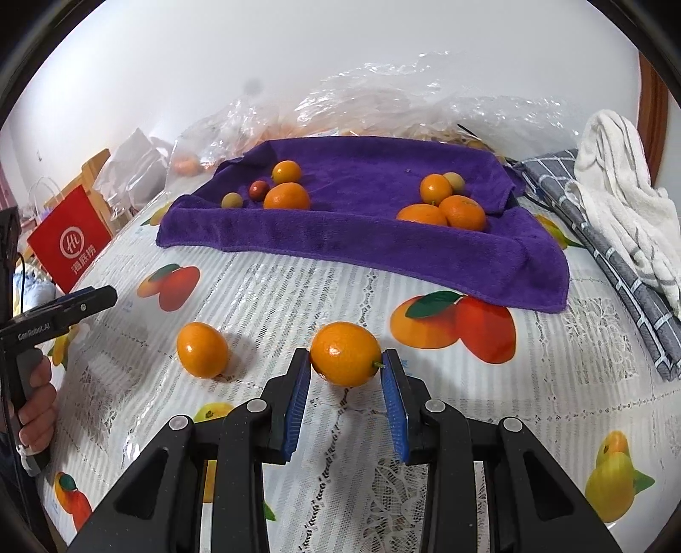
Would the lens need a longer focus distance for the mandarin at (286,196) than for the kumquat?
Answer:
yes
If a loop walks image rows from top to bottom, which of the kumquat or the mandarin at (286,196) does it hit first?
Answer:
the mandarin
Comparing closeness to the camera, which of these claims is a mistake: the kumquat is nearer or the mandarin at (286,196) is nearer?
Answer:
the mandarin is nearer
